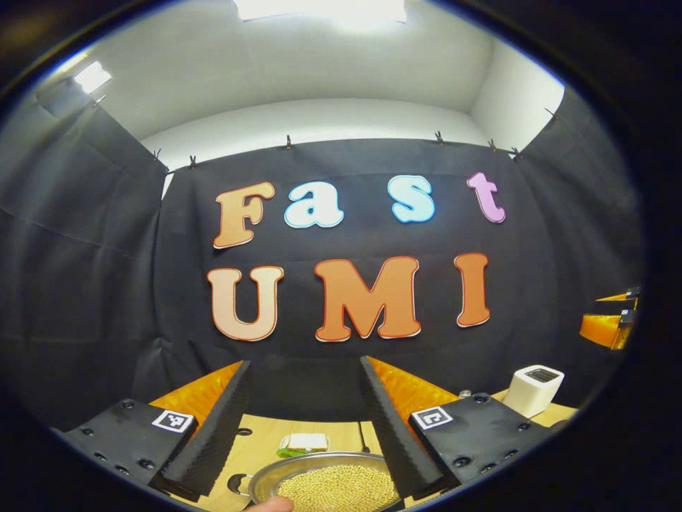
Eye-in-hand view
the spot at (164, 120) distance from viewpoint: 183.1cm
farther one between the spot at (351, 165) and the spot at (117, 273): The spot at (351, 165)
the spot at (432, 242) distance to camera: 74.9cm
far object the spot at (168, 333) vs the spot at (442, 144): The spot at (442, 144)
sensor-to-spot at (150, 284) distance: 69.1cm
